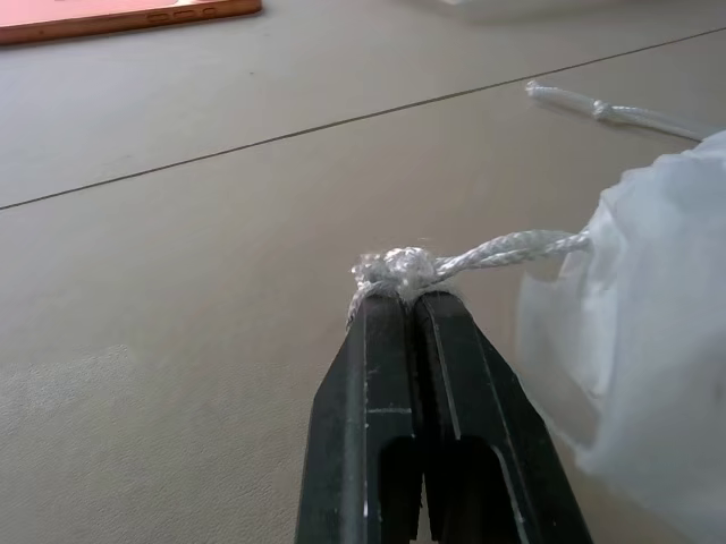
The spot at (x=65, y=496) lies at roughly 10.4 centimetres from the camera.
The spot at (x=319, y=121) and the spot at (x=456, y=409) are 18.8 centimetres apart.
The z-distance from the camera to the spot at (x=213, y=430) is 11.5 centimetres.
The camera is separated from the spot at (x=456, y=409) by 6.0 centimetres.
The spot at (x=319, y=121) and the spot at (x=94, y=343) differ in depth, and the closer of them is the spot at (x=94, y=343).
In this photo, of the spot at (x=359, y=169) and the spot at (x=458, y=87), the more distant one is the spot at (x=458, y=87).
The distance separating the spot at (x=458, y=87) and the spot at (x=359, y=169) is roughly 9.3 centimetres.
